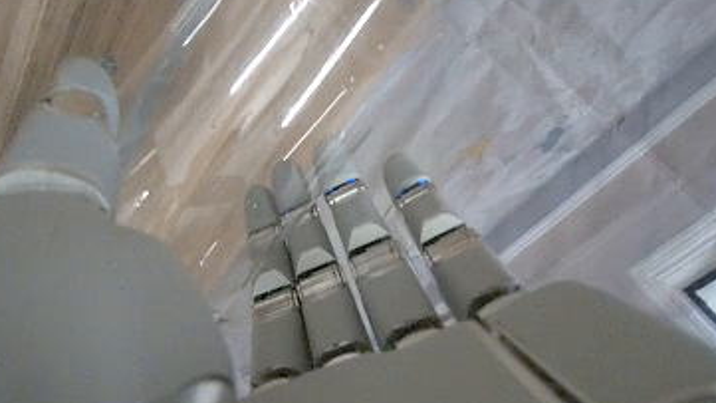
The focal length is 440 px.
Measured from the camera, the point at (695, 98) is 37cm away.
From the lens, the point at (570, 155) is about 40cm away.
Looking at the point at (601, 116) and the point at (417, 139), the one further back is the point at (417, 139).
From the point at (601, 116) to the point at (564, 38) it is 7cm.
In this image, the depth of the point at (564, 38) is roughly 41cm.
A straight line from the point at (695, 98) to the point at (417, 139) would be 20cm long.
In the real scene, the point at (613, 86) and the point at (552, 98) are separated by 4cm, point to point.
